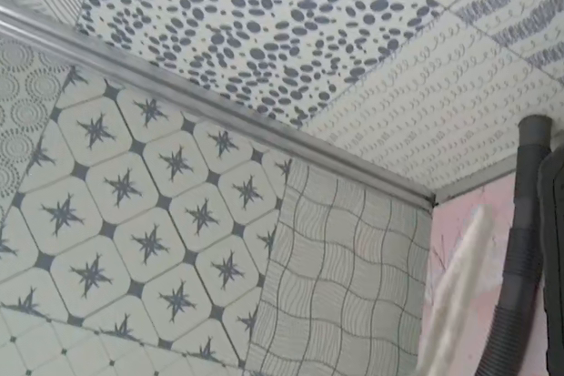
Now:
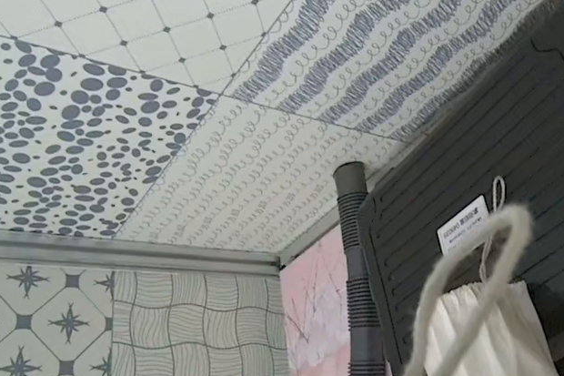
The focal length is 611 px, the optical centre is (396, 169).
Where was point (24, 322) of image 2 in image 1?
[213, 178]
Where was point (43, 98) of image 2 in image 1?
out of view
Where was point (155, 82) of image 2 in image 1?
out of view
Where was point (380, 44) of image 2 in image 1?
out of view
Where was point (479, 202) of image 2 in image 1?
out of view
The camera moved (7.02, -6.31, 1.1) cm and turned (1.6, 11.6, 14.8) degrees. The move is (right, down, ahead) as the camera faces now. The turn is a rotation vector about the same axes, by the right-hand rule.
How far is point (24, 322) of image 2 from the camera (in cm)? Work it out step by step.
Same point in image 1: (213, 178)
Lens distortion: small, but non-square pixels can throw off triangulation
Depth by eye ≈ 81.7 cm
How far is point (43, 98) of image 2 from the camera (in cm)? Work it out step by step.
Same point in image 1: out of view, so can't triangulate
Depth by eye ≈ 62.0 cm
